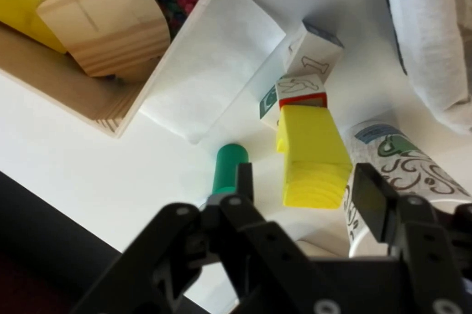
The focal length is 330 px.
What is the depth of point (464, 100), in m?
0.178
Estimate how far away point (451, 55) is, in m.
0.164
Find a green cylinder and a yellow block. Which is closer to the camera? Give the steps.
Green cylinder: pixel (231, 156), depth ≈ 28.1 cm
Yellow block: pixel (317, 162), depth ≈ 16.1 cm
Comparison: 16.1 < 28.1
Closer to the camera: yellow block
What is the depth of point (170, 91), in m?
0.267
